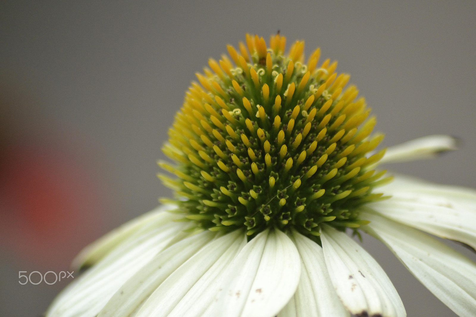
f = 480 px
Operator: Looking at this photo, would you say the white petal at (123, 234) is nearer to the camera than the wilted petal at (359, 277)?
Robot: nope
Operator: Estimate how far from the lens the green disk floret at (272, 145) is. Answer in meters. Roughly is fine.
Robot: ~0.07 meters
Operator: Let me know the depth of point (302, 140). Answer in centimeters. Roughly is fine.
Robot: ~7 centimeters
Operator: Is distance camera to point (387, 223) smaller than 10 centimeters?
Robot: yep
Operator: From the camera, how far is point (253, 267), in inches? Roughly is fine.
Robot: ~2 inches
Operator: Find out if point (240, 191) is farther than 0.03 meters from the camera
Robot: yep
